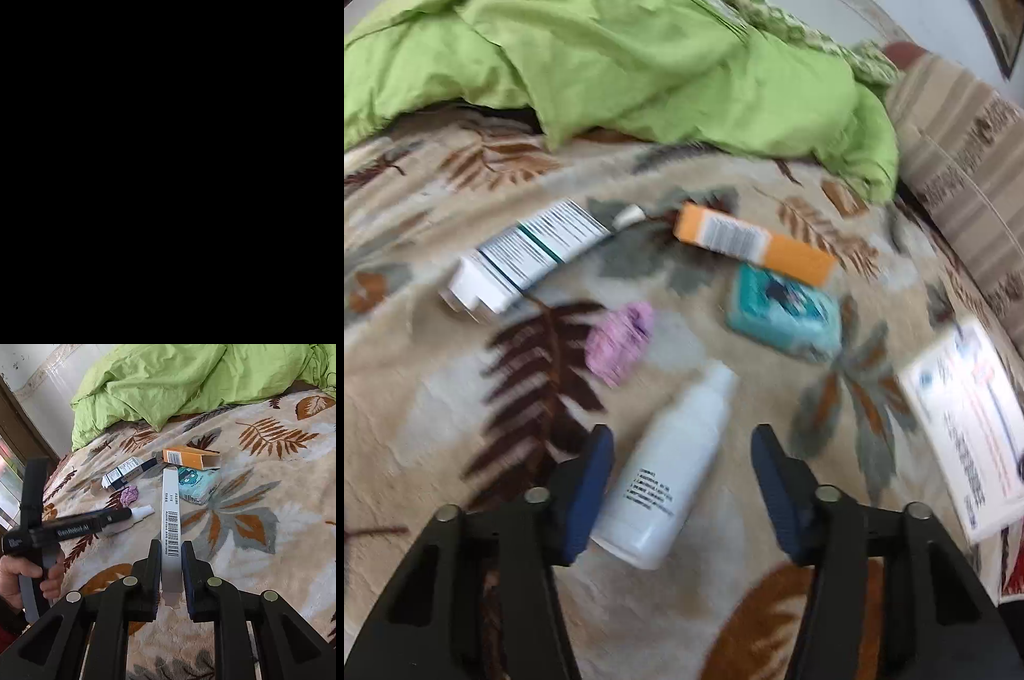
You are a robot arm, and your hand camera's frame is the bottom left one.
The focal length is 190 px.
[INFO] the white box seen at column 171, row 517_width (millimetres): 13
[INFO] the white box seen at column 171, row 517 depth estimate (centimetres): 13
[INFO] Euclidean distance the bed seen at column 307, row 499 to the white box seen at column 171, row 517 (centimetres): 17
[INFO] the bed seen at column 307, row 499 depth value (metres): 0.18
